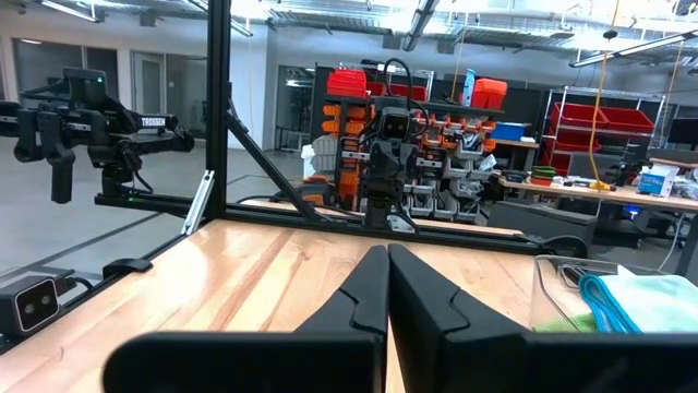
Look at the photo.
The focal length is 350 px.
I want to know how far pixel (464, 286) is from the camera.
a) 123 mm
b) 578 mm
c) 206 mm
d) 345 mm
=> b) 578 mm
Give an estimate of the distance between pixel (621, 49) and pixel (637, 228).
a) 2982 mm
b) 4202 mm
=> a) 2982 mm
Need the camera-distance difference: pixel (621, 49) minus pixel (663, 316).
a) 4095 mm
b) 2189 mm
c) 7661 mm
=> a) 4095 mm
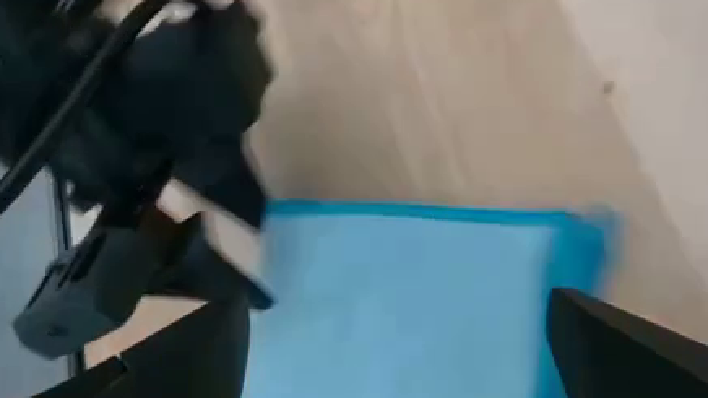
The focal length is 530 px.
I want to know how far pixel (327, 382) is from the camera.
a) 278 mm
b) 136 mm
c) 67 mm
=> a) 278 mm
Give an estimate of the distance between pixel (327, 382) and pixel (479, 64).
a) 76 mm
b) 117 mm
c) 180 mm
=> c) 180 mm
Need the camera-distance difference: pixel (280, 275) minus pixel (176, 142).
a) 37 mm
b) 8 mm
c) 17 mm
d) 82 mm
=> d) 82 mm
